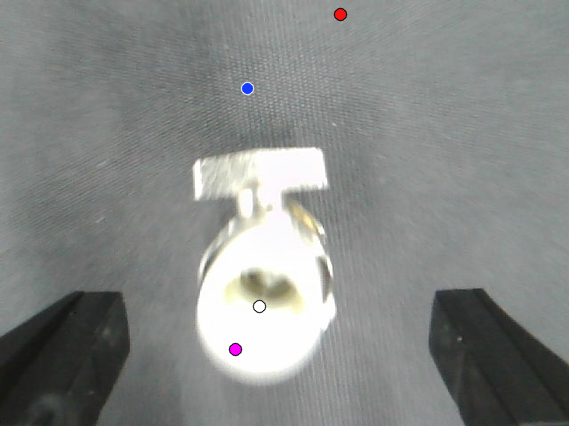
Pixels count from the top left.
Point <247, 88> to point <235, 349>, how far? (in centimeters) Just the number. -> 12.5
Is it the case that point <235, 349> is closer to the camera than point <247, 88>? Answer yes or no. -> Yes
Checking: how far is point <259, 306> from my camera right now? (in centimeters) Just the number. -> 13.6
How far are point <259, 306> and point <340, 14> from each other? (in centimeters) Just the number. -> 14.3
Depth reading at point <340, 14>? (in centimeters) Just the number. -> 20.7
